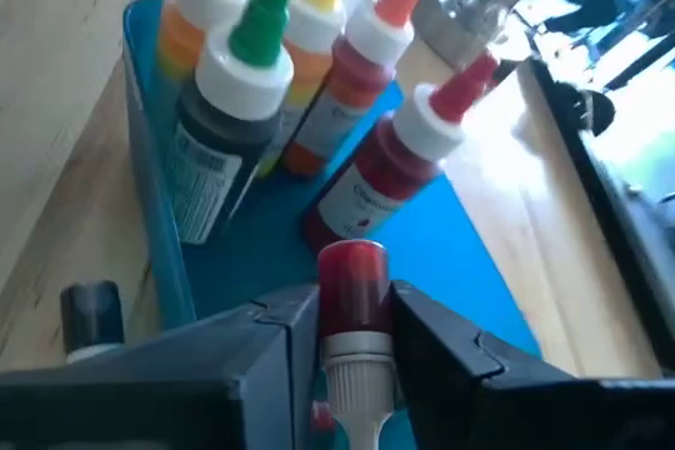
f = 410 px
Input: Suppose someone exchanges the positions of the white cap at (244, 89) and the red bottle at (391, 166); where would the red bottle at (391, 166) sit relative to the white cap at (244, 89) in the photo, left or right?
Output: Left.
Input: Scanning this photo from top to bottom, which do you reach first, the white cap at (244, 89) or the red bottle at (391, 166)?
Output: The white cap.
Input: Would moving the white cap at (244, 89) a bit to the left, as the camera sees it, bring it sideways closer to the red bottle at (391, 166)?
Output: No.
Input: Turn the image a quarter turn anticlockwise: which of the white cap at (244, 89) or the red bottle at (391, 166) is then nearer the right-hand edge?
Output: The red bottle.
